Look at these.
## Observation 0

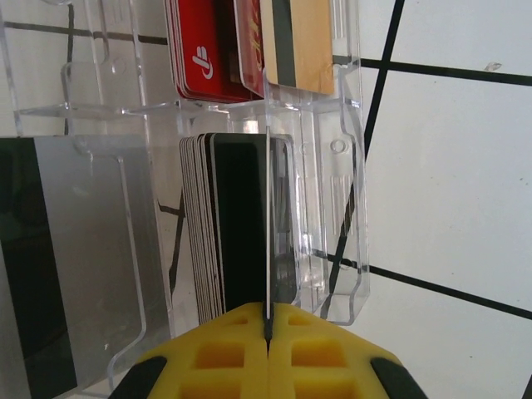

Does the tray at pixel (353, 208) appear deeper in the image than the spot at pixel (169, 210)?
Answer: No.
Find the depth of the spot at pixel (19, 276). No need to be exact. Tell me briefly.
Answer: It's about 101 millimeters away.
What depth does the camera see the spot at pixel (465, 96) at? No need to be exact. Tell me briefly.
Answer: The depth is 145 millimeters.
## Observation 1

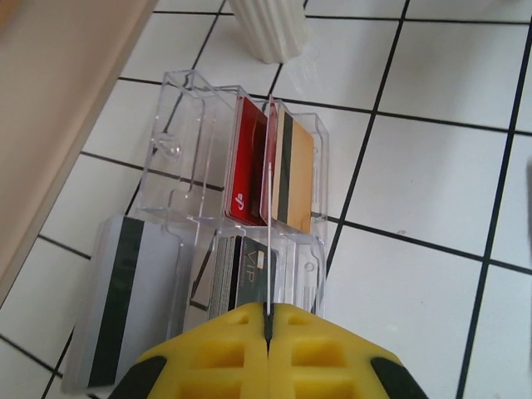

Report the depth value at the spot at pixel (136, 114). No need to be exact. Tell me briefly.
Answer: The spot at pixel (136, 114) sits about 360 millimeters away.
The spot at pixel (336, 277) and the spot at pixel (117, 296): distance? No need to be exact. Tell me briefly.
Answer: Around 150 millimeters.
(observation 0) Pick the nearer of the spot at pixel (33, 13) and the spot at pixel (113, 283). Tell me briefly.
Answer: Closer: the spot at pixel (113, 283)
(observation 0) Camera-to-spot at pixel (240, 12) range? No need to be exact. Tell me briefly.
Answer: The spot at pixel (240, 12) sits about 108 millimeters away.
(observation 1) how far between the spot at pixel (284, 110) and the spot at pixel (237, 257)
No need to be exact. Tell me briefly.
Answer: Straight line: 120 millimeters.
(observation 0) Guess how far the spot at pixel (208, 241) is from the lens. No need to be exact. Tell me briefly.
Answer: It's 111 millimeters away.
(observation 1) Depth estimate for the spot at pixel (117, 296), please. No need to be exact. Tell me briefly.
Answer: Its depth is about 172 millimeters.
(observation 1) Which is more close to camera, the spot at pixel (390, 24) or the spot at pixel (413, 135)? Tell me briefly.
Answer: The nearer one is the spot at pixel (413, 135).
